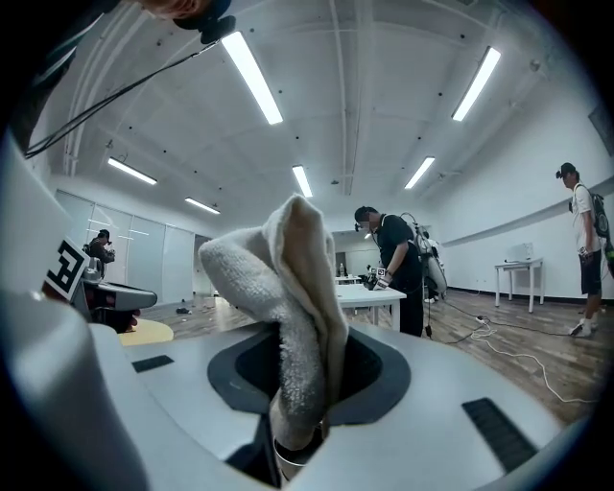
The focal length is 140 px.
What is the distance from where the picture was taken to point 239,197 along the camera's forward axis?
15.840ft

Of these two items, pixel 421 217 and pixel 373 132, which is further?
pixel 421 217

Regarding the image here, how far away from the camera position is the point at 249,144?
8.769ft

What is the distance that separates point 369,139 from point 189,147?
398.9 centimetres

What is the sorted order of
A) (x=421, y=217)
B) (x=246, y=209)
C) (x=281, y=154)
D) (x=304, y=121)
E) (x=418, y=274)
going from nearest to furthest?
(x=418, y=274), (x=304, y=121), (x=281, y=154), (x=421, y=217), (x=246, y=209)

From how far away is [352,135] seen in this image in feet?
8.059

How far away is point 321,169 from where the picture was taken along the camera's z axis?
11.916 feet

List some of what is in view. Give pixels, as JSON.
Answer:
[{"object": "cloth", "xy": [278, 268]}]

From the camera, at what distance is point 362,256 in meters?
5.710

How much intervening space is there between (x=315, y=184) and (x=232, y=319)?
426.1 centimetres

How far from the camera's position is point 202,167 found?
3075 millimetres

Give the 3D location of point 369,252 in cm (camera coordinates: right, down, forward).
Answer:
(248.5, 25.5, 567.3)

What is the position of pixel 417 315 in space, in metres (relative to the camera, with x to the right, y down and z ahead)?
(0.989, 0.634, 1.062)

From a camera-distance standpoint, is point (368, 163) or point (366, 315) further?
point (368, 163)

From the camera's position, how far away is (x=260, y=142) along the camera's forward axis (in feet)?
8.749

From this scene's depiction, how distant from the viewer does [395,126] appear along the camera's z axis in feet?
6.752

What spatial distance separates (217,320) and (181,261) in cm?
289.9

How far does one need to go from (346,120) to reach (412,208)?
143.41 inches
